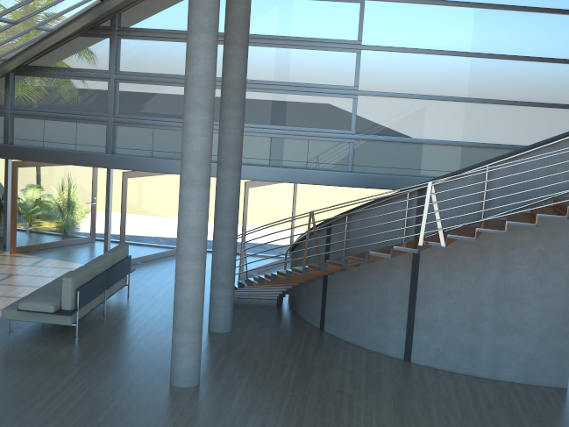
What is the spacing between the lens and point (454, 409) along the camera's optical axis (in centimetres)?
972

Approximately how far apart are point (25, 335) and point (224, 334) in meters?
2.92

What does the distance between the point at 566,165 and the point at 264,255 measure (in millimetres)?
7570

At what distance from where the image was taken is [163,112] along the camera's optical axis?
15864 mm

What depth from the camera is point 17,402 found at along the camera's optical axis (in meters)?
9.08

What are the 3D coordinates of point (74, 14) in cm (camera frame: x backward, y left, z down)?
(-1438, 392, -370)

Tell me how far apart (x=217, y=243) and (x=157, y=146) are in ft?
15.4

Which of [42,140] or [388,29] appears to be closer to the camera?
[388,29]

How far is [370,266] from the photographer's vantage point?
11.6 metres

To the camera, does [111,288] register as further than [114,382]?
Yes

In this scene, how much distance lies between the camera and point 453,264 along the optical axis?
10.8 meters

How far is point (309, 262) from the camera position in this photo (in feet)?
42.4

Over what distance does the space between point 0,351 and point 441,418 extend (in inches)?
234

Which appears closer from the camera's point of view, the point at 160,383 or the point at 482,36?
the point at 160,383

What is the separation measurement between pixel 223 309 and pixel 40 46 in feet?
22.6

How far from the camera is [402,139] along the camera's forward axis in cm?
1551

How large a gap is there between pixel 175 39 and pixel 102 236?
5702 millimetres

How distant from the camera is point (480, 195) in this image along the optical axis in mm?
10585

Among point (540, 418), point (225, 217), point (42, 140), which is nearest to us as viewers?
point (540, 418)

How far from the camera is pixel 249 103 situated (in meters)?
15.6

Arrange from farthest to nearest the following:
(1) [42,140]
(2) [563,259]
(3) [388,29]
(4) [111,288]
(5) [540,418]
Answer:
(1) [42,140], (3) [388,29], (4) [111,288], (2) [563,259], (5) [540,418]

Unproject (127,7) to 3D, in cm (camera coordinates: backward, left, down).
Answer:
(-1561, 317, -417)

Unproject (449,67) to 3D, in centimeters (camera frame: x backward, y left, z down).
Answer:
(-1536, -328, -290)
